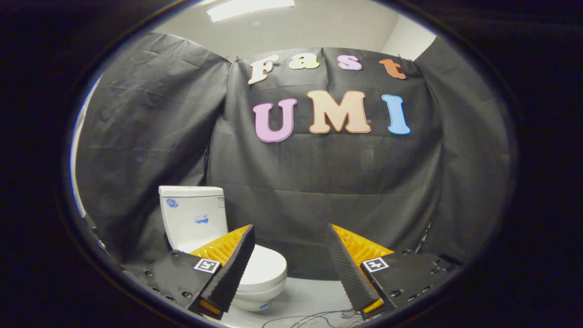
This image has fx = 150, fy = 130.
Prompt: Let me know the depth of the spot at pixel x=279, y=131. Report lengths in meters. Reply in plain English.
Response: In this image, the depth of the spot at pixel x=279, y=131 is roughly 0.865 m.

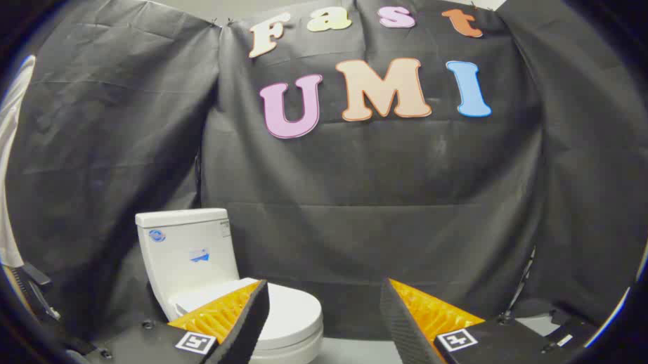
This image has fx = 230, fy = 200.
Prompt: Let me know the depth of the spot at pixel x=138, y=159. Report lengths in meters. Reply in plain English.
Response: In this image, the depth of the spot at pixel x=138, y=159 is roughly 0.702 m.

